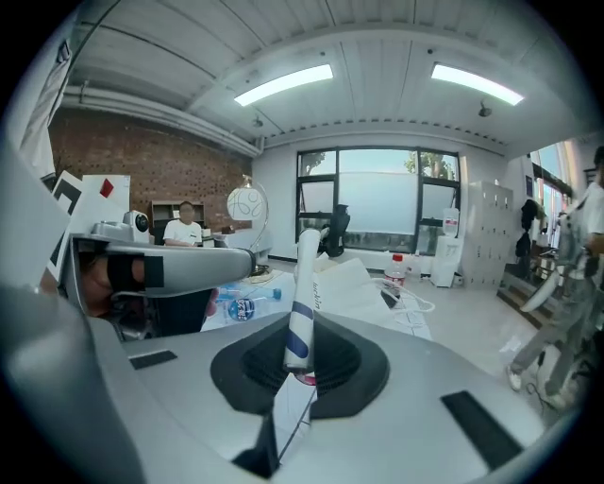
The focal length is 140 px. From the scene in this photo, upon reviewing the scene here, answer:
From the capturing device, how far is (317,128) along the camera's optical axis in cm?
238.4

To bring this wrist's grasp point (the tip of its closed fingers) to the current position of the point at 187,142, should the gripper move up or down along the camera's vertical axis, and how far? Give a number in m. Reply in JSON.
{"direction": "up", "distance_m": 1.678}

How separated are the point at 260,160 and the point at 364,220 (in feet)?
9.122

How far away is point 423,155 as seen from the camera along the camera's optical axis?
204.6 centimetres

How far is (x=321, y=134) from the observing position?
7.865ft

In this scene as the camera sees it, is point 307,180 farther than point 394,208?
Yes

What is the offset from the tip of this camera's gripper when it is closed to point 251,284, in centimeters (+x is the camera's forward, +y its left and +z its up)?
(42.2, 19.5, -11.1)

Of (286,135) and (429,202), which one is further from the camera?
(286,135)

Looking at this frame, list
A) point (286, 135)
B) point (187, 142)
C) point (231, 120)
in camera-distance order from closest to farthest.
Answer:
point (187, 142), point (231, 120), point (286, 135)

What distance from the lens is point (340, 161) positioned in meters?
2.729

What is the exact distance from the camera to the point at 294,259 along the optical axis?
3.240 m

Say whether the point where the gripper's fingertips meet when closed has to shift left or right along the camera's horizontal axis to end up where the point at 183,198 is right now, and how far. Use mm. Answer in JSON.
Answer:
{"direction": "left", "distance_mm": 1897}

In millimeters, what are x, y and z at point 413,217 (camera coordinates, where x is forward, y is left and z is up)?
(2376, -2167, 474)

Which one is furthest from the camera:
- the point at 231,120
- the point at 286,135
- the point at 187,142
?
the point at 286,135

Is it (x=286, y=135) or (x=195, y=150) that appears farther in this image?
(x=286, y=135)

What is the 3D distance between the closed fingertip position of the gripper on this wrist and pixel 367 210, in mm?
3018

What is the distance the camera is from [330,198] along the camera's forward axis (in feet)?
9.656

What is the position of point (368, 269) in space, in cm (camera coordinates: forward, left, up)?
(261.4, -127.1, -54.0)

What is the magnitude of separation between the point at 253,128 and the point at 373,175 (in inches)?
102.17

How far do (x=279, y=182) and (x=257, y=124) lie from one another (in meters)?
1.419

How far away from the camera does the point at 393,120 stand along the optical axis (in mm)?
1825

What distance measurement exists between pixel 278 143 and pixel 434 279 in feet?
13.173

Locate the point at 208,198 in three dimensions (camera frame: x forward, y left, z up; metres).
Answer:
(2.251, 1.716, 0.778)

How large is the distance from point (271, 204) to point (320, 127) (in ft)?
6.432

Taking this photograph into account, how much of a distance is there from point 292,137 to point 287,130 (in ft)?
0.566

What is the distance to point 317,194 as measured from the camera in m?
3.040

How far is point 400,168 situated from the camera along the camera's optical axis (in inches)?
91.22
